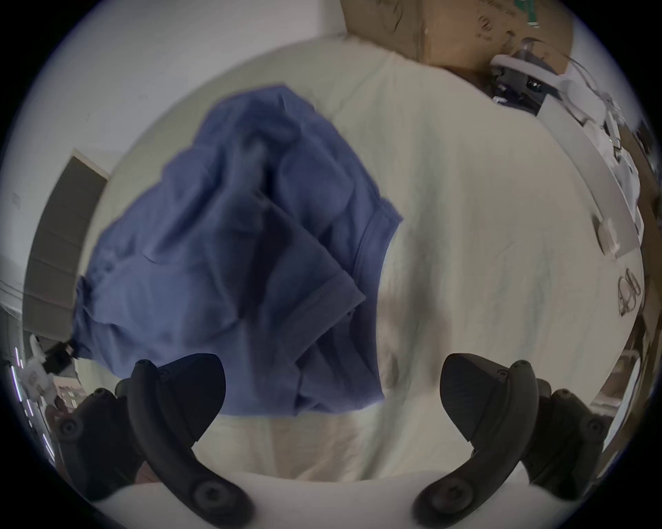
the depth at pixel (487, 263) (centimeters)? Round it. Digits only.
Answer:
11
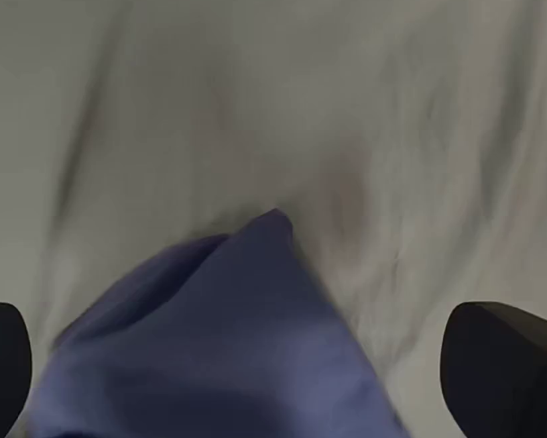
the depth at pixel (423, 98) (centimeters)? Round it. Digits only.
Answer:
19
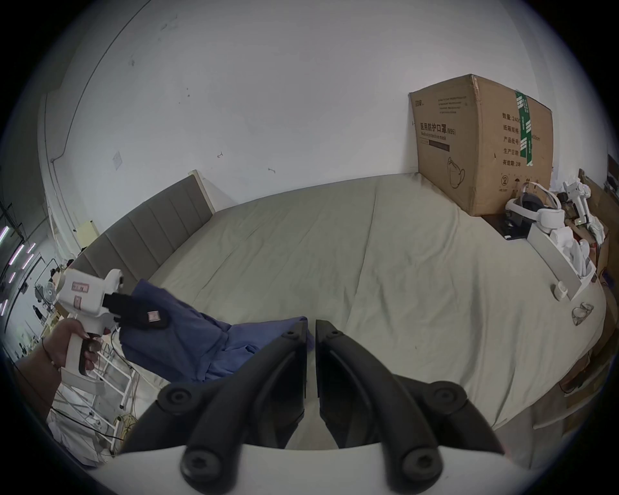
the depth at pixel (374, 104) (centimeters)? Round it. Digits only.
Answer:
78
